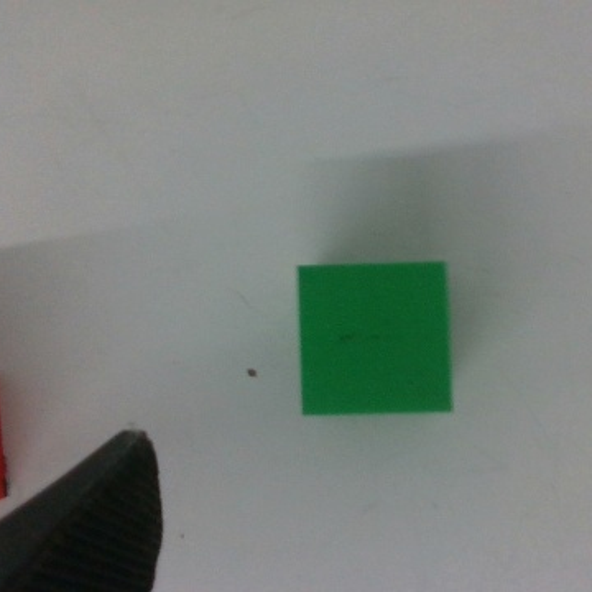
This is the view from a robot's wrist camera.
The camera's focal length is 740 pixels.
i need the depth for the green cube
Roughly is fine. The depth is 24 cm.
Teleop here, how wide is the green cube so I can set the jaws? Roughly is fine. My estimate is 5 cm.
